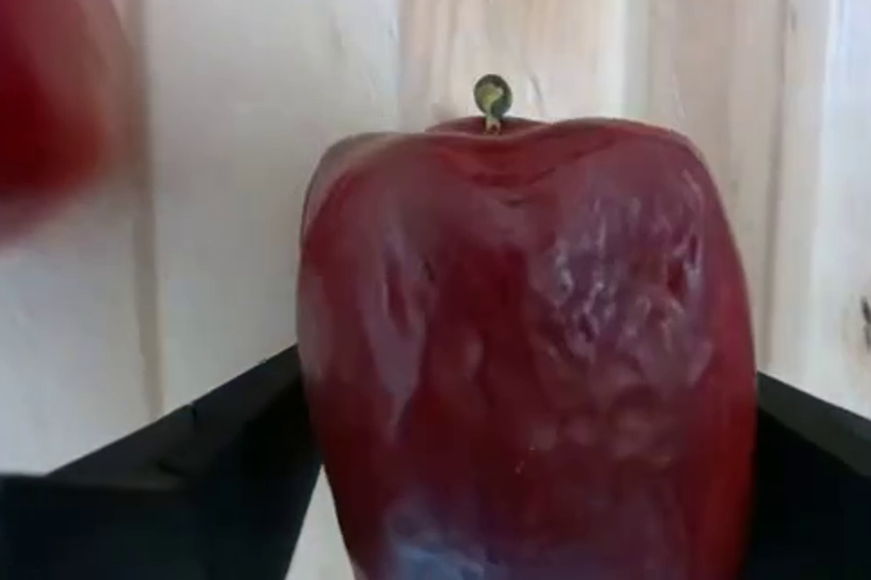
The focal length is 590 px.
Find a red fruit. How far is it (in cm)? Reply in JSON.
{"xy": [524, 329], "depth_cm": 6.2}
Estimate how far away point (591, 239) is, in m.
0.063
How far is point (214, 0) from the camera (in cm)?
10.0
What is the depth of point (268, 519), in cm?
7.7
